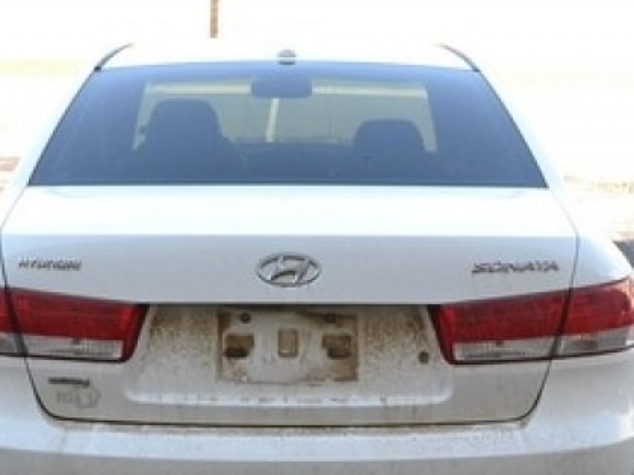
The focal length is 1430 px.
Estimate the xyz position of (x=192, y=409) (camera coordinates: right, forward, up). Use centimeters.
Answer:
(-30, 343, -42)

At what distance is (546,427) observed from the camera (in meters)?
3.54

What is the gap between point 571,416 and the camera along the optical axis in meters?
3.57

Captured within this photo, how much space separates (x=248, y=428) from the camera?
3445 mm

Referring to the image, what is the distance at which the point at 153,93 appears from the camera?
4.67 m

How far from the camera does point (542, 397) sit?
3543 mm

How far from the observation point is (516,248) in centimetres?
355

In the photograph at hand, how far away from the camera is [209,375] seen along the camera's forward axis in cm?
345

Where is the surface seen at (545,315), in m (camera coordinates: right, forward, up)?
(0.57, 3.54, -0.19)

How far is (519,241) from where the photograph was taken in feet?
11.7

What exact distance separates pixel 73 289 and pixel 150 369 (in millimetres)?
271

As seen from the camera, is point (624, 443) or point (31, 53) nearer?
point (624, 443)

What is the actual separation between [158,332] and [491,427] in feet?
2.80

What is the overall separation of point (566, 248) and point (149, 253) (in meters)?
1.05

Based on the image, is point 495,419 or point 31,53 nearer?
point 495,419

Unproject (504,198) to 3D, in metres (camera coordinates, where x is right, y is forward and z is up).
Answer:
(0.51, 3.94, 0.10)

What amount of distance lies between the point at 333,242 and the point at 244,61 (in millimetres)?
1590

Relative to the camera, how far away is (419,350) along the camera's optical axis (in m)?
3.48

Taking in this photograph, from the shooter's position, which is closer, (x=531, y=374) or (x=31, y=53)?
(x=531, y=374)

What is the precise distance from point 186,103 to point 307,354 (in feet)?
4.28

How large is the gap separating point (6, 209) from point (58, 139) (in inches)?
20.5
